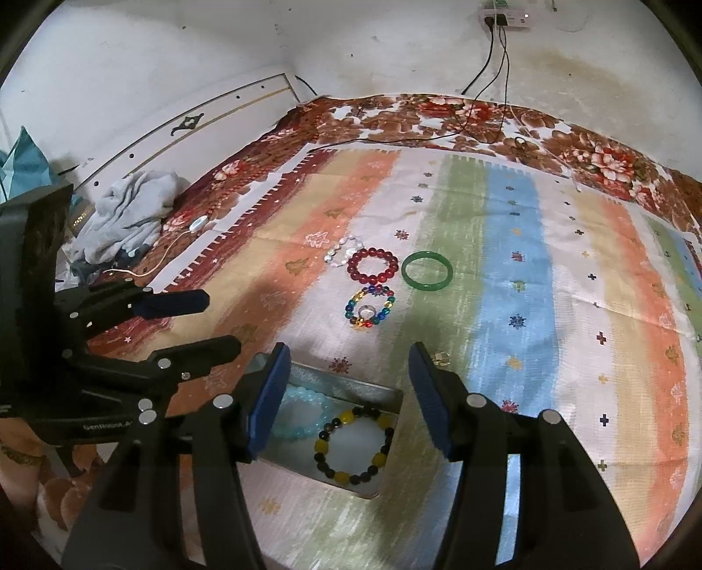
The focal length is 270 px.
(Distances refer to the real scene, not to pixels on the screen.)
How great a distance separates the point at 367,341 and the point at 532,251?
0.980 ft

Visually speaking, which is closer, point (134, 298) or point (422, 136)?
point (134, 298)

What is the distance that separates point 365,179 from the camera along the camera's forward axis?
1.839 feet

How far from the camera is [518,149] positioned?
2.018 feet

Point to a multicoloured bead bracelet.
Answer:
(370,307)

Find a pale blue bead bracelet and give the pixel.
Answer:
[306,428]

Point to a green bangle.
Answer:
(427, 271)

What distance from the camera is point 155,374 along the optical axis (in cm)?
9.6

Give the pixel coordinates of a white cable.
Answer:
(140, 275)

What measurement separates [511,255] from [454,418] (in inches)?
14.43

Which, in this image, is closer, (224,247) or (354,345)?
(354,345)

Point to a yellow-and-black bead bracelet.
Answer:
[327, 447]

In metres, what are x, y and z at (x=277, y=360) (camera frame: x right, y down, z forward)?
(-0.031, 0.032, 0.107)

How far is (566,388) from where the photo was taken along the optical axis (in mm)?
213

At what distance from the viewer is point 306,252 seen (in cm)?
42.4

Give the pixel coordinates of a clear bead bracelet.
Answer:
(340, 252)

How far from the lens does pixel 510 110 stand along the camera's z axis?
0.686 m

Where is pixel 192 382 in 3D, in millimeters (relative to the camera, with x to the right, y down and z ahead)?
(-199, 124, 279)

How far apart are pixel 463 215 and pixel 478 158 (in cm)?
27.2

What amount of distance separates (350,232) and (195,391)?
0.336m

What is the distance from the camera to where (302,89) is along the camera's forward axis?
1.035 metres

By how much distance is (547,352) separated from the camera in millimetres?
250

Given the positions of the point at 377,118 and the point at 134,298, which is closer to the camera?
the point at 134,298
